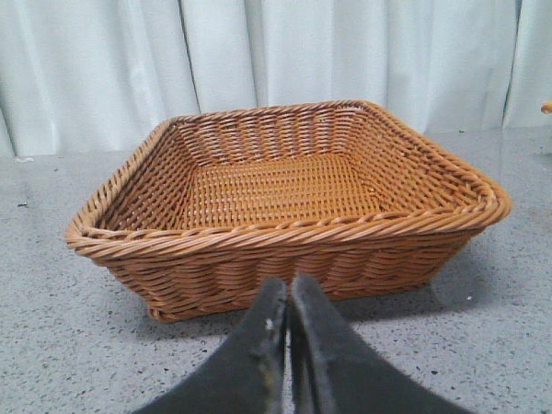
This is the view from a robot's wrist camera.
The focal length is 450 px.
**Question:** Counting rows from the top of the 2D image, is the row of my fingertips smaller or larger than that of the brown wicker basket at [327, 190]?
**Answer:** larger

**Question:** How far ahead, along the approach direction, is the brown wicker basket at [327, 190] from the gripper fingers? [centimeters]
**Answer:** 29.6

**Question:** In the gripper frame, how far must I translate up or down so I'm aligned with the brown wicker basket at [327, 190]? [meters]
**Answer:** down by 0.064

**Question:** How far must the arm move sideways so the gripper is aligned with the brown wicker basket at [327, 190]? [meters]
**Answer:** right by 0.044

